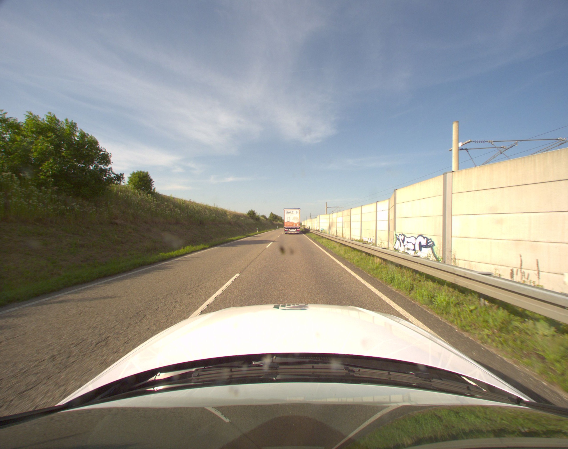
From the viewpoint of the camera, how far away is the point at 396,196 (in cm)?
1503

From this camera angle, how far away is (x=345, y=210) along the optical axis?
36232 mm

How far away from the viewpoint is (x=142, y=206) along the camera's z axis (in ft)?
60.8

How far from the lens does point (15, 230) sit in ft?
26.9

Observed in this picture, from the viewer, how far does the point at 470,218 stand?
30.3 feet

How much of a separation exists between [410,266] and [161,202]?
77.8ft

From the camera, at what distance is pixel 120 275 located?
22.2 ft

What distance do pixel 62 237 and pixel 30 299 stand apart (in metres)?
6.63

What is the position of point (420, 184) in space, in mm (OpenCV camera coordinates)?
(7641, -2209, 12259)

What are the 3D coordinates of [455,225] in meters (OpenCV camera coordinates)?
(7.72, 0.08, 9.79)

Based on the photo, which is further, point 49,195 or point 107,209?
point 107,209

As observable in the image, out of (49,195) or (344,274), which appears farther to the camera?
(49,195)

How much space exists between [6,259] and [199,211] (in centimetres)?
2328

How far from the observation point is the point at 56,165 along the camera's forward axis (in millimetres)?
11007

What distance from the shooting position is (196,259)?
9633 millimetres

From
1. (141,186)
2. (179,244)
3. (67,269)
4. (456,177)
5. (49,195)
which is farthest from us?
(141,186)

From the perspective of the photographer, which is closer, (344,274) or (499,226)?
(344,274)

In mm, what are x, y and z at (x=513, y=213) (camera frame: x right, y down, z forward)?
(8453, -360, 7951)

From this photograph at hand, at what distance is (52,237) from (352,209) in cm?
3082

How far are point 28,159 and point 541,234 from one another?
22.4 meters

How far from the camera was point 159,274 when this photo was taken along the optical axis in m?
6.84

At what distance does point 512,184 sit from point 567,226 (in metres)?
2.01

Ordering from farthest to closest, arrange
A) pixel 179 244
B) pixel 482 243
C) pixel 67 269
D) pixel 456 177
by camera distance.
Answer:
pixel 179 244
pixel 456 177
pixel 482 243
pixel 67 269
